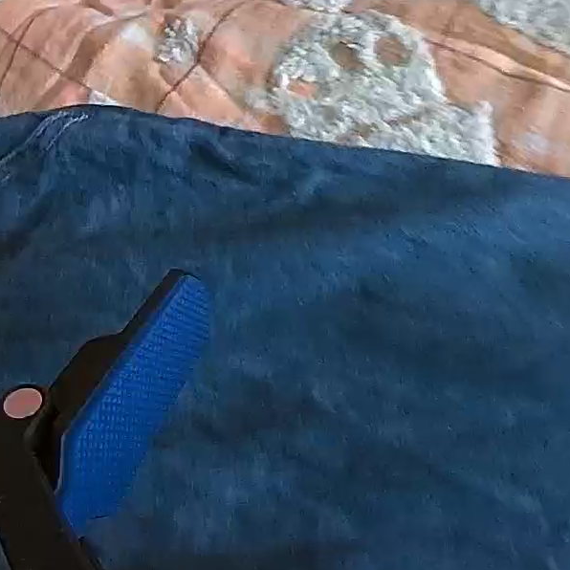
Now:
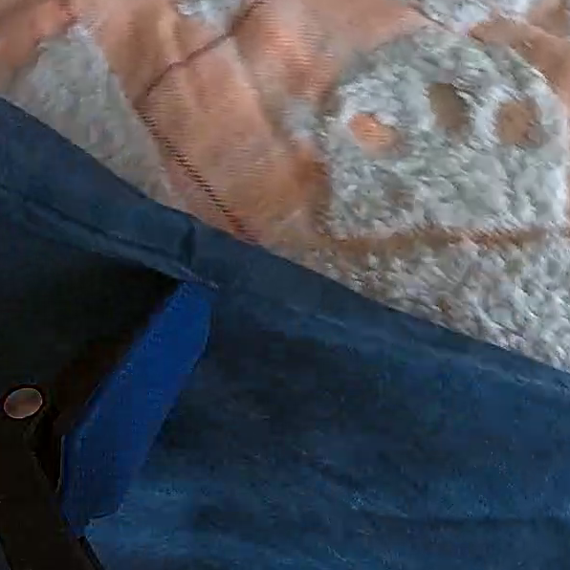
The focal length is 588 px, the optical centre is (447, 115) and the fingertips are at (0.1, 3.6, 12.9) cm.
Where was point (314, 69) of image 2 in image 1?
[256, 64]
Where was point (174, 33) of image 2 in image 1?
[161, 75]
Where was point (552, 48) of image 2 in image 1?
[398, 1]
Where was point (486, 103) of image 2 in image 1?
[366, 46]
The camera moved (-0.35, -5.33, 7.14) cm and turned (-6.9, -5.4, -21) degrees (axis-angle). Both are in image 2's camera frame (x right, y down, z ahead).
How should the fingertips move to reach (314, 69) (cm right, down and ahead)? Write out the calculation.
Match in image 1: (256, 64)
Lens distortion: small
Corrected for the turn = (256, 64) rotated by (6.9, 5.4, 21) degrees = (354, -61)
Shift in y = -61 - 69 = -130 px
Pixels from centre = -61 - 115 = -176 px
Depth = (focal length * move down - pixels from centre * move ahead) / shift = (588 * (-5.33) - (-176) * 7.14) / (-130) = (-3134.04 - (-1256.64)) / (-130) = -1877.4 / (-130) = 14.4 cm
Right of the camera = (x - centre x) * depth / focal length = (314 - 447) * 14.4 / 588 = -3.3 cm
Down from the camera = (y - centre y) * depth / focal length = (69 - 115) * 14.4 / 588 = -1.1 cm
From the fingertips = (right, down, depth) - fingertips = (-3.3, -1.1, 14.4) - (0.1, 3.6, 12.9) = (-3.4, -4.7, 1.5) cm
Would closing now pinch that exact spot? no
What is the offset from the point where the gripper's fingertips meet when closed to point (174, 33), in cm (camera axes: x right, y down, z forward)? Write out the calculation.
Match in image 1: (161, 75)
Lens distortion: too large to triangulate
Depth: about 13.5 cm
Right of the camera: about -6.8 cm
Down from the camera: about -2.0 cm
From the fingertips = (right, down, depth) - fingertips = (-6.8, -2.0, 13.5) - (0.1, 3.6, 12.9) = (-6.9, -5.6, 0.6) cm
Would closing now pinch that exact spot? no
